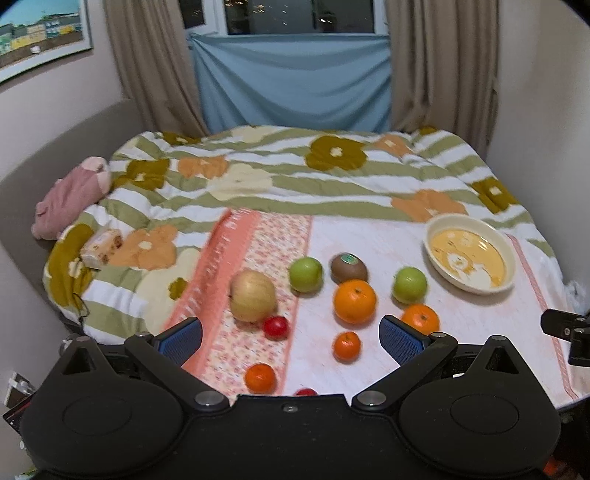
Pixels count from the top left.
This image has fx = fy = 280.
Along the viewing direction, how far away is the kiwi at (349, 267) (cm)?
40.6
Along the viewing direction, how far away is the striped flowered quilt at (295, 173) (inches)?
40.7
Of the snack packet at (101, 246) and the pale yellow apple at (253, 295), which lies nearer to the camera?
pale yellow apple
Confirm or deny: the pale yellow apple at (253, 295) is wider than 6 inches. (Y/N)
N
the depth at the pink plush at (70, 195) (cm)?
77.8
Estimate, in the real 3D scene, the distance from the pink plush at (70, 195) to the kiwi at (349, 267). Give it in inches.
40.4
